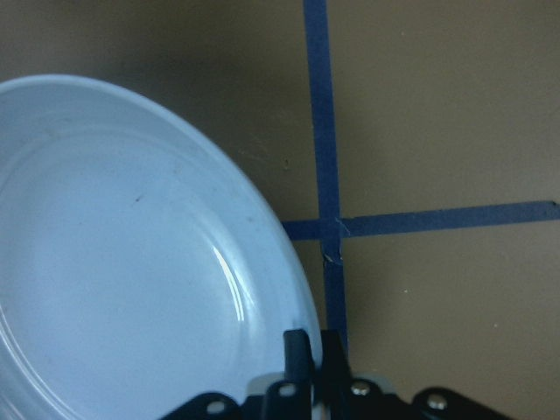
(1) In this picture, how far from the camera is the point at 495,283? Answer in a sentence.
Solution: Relative to the camera, the point at 495,283 sits at a depth of 7.7 in.
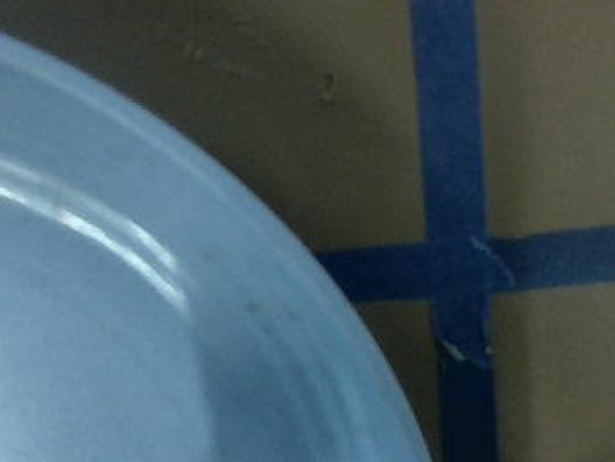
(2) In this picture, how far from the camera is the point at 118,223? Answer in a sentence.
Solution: Relative to the camera, the point at 118,223 sits at a depth of 5.1 in.
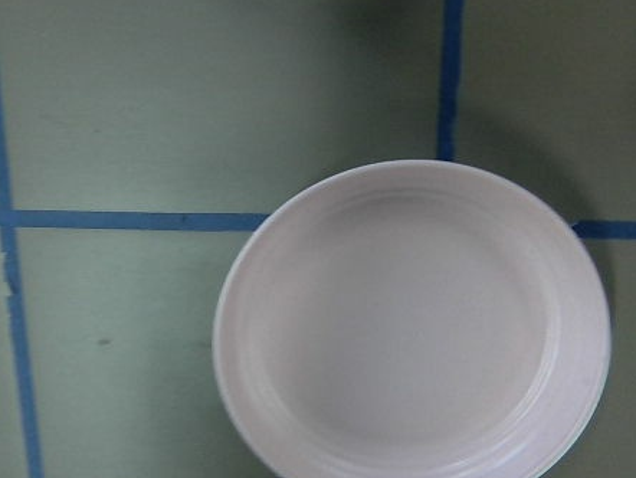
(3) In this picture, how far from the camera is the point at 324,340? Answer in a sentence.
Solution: Relative to the camera, the point at 324,340 sits at a depth of 15.1 in.
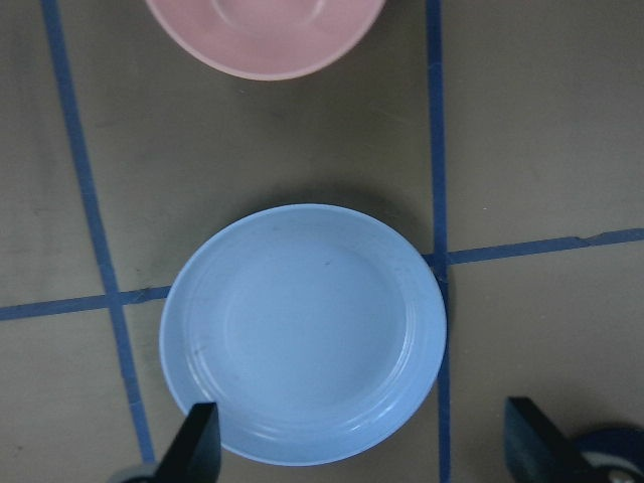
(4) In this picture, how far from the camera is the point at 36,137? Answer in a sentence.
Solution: Relative to the camera, the point at 36,137 sits at a depth of 11.8 in.
